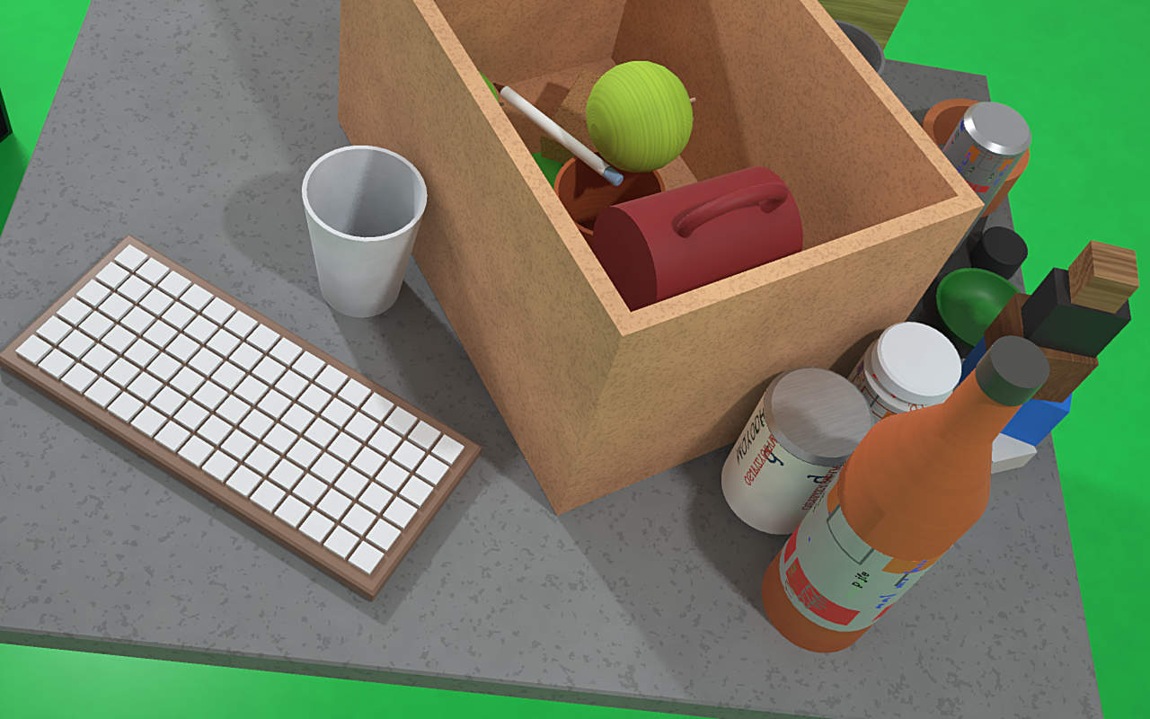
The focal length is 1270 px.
Can you estimate how wide the cube at pixel (1103, 277) actually is?
(1) 4.5 cm
(2) 2.3 cm
(3) 1.2 cm
(1) 4.5 cm
Hey, which is nearer the camera, the cube at pixel (1103, 277) or the cup at pixel (362, 208)?
(1) the cup
(2) the cube
(2) the cube
Range to the pen?
(1) 86.7 cm
(2) 53.2 cm
(1) 86.7 cm
